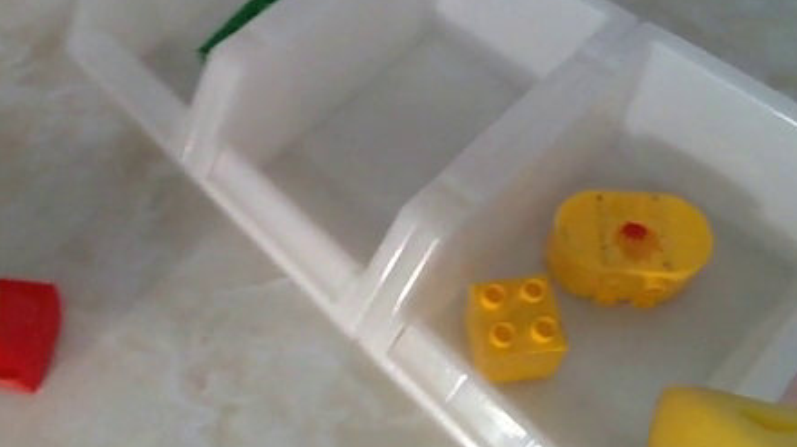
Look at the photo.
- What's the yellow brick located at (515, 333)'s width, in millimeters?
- 37 mm.
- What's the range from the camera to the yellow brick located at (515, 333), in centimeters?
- 27.4 cm.
